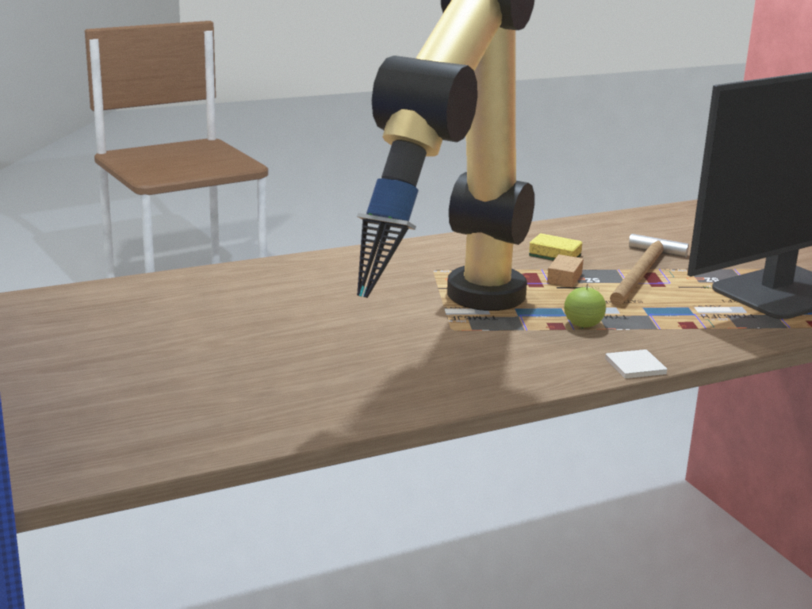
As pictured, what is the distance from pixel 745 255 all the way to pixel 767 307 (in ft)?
0.320

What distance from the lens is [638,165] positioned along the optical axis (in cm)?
549.2

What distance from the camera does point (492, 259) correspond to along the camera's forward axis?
1.966 metres

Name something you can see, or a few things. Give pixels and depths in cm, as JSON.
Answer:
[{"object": "sponge", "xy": [554, 247], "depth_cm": 219.3}, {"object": "monitor", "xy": [757, 193], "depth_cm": 194.8}]

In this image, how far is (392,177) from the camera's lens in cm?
158.9

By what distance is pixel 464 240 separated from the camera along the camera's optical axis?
2.290m

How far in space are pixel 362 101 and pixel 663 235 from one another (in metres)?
4.291

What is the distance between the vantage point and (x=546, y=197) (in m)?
5.000

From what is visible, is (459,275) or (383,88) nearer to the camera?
(383,88)

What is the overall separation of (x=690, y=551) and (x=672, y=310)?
85.8 centimetres

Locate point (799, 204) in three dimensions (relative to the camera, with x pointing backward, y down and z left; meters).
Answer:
(-2.022, -0.172, -0.676)

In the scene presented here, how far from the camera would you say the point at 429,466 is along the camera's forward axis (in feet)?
9.650

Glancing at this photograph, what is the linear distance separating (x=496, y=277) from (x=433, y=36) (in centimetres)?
47.6

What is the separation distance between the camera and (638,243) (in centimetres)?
226.3

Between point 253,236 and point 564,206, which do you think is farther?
point 564,206

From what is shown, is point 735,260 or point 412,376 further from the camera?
point 735,260

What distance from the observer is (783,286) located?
6.872ft

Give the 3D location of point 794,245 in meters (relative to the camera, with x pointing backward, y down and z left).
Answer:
(-2.056, -0.103, -0.680)
